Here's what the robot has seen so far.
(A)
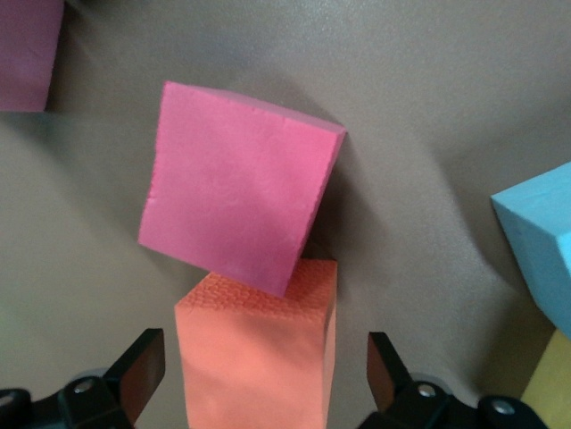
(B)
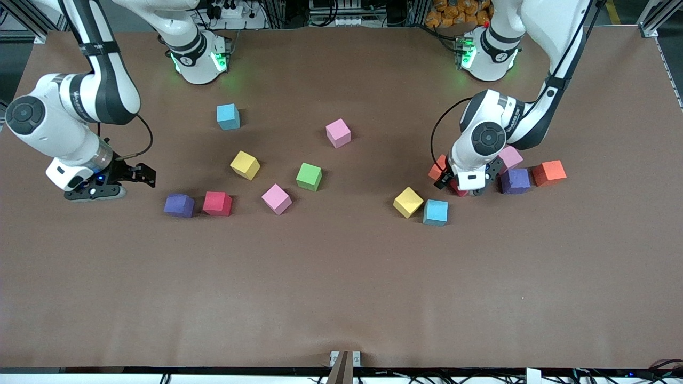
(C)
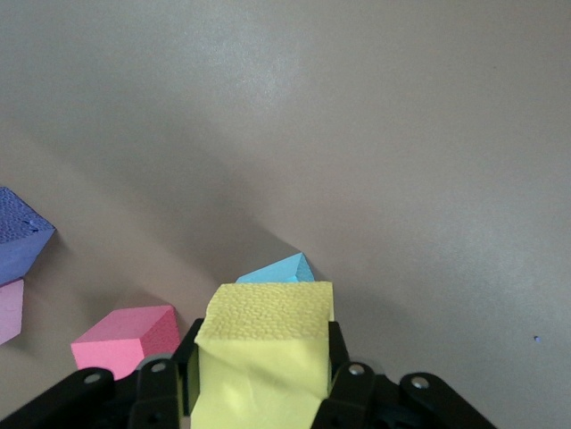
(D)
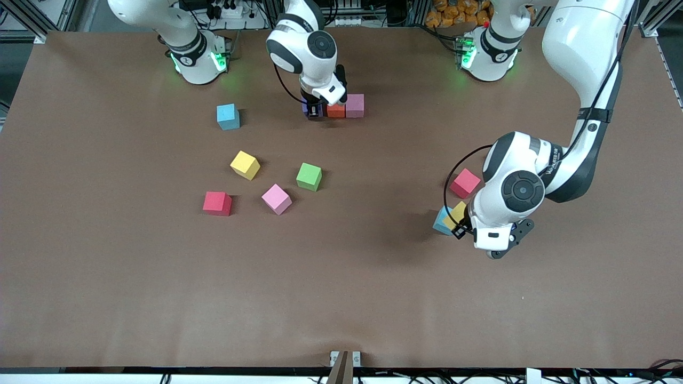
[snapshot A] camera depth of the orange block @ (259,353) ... 130 millimeters.
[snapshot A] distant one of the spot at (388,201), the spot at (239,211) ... The spot at (388,201).
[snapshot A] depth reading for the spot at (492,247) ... 160 millimeters.
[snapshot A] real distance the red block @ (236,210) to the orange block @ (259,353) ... 56 millimeters.
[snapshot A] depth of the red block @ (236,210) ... 116 millimeters.
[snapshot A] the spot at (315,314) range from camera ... 128 millimeters.
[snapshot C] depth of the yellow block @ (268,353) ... 130 millimeters.
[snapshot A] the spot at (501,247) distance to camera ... 159 millimeters.
